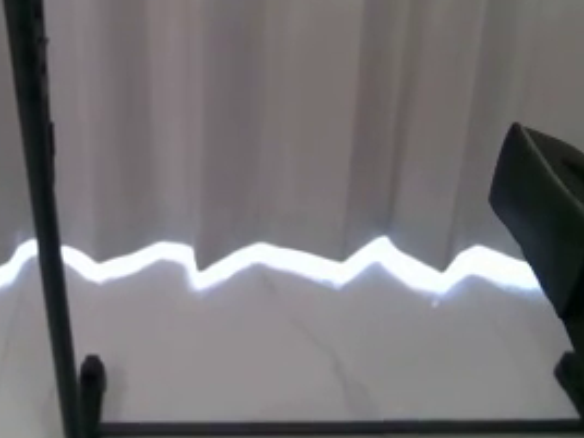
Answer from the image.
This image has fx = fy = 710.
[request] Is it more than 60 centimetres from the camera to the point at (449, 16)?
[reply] Yes.
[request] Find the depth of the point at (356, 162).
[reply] About 114.0 centimetres.
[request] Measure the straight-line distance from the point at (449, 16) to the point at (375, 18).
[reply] About 10.6 centimetres.
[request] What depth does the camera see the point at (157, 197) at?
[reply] About 112.4 centimetres.
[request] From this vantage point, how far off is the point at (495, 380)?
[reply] About 113.4 centimetres.
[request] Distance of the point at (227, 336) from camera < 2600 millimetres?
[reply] Yes.
